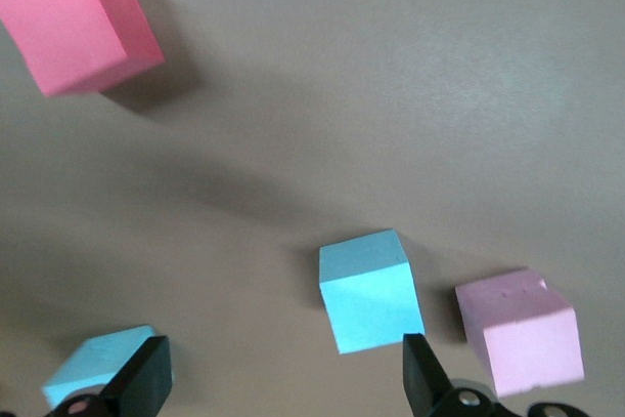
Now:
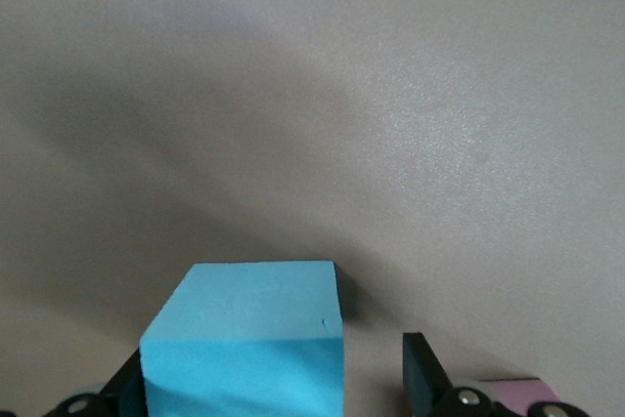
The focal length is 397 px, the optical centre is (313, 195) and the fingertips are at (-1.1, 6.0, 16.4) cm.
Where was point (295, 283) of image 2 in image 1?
[377, 244]
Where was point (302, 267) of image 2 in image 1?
[378, 235]
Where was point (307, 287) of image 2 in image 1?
[384, 245]
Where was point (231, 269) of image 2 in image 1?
[341, 245]
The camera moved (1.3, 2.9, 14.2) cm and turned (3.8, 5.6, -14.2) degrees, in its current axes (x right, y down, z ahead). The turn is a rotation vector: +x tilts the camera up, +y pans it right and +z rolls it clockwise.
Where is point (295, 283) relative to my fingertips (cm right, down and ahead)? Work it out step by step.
Match in image 1: (377, 244)
Lens distortion: small
Corrected for the turn = (377, 244) rotated by (-3.8, -5.6, 14.2) degrees = (321, 280)
Disparity in x = 321 - 295 = 26 px
Pixels from centre = 321 - 313 = 8 px
Depth = (focal length * move right - pixels from centre * move ahead) / disparity = (397 * 1.3 - 8 * 14.2) / 26 = (516.1 - 113.6) / 26 = 402.5 / 26 = 15.5 cm
Right of the camera = (x - centre x) * depth / focal length = (295 - 313) * 15.5 / 397 = -0.7 cm
Down from the camera = (y - centre y) * depth / focal length = (283 - 195) * 15.5 / 397 = 3.4 cm
From the fingertips = (right, down, depth) - fingertips = (-0.7, 3.4, 15.5) - (-1.1, 6.0, 16.4) = (0.4, -2.6, -0.9) cm
Is that point where the fingertips would close? no
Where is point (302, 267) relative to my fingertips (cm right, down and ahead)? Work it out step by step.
Match in image 1: (378, 235)
Lens distortion: small, but the parallax is too slight for a reliable depth
Depth by eye ~ 16.4 cm
Right of the camera = (x - centre x) * depth / focal length = (302 - 313) * 16.4 / 397 = -0.5 cm
Down from the camera = (y - centre y) * depth / focal length = (267 - 195) * 16.4 / 397 = 3.0 cm
From the fingertips = (right, down, depth) - fingertips = (-0.5, 3.0, 16.4) - (-1.1, 6.0, 16.4) = (0.6, -3.0, 0.0) cm
Is that point where the fingertips would close? no
